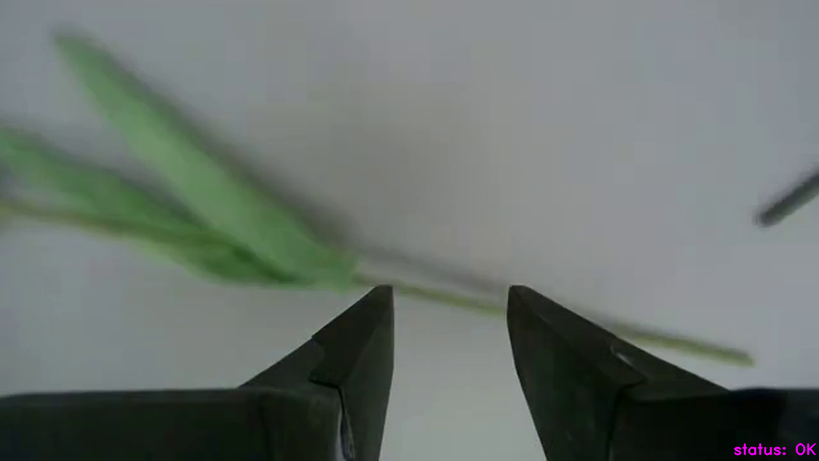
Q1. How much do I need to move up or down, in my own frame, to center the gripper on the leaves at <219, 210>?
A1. Up: 2.0 cm

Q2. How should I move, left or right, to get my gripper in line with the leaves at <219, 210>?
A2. Left

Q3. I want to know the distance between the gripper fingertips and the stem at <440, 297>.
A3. 4.9 cm

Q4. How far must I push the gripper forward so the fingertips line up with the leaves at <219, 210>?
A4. 2.3 cm

